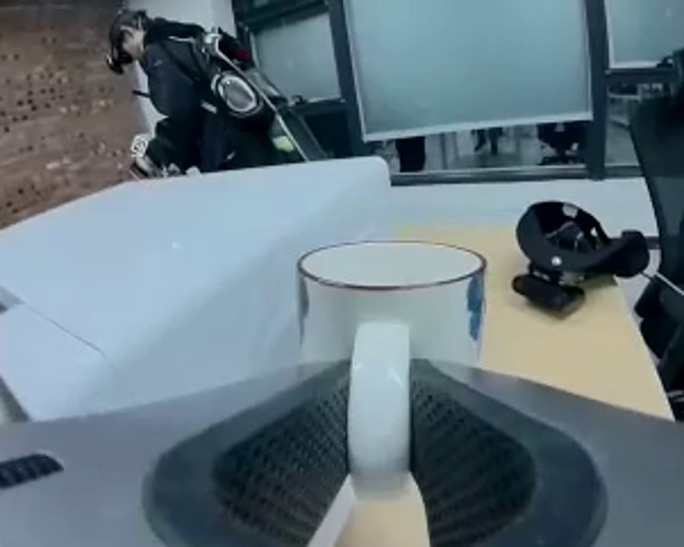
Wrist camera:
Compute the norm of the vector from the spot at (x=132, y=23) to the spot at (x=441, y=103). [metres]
1.92

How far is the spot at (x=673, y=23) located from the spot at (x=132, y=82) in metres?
4.37

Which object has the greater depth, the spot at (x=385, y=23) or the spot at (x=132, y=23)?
spot at (x=385, y=23)

